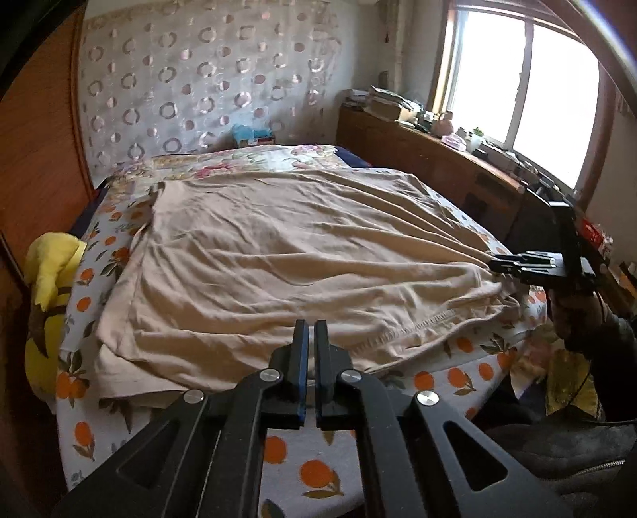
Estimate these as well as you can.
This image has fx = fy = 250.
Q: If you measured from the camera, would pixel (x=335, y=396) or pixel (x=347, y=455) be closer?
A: pixel (x=335, y=396)
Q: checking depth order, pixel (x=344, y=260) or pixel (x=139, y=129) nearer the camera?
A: pixel (x=344, y=260)
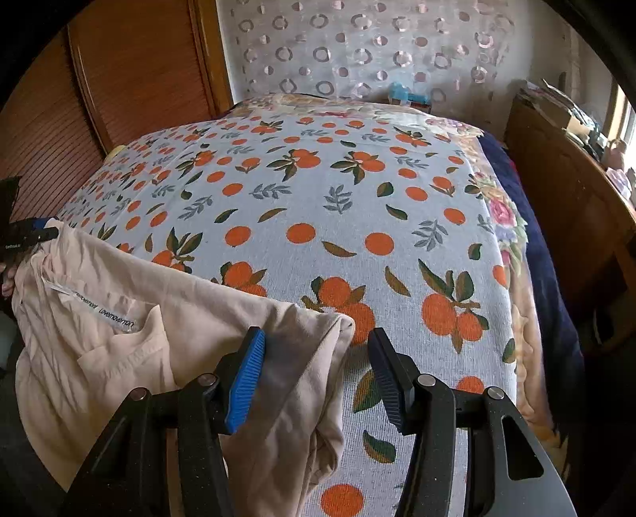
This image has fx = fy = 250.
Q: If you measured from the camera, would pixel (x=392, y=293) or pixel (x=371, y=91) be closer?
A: pixel (x=392, y=293)
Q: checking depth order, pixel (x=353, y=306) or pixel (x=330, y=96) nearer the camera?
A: pixel (x=353, y=306)
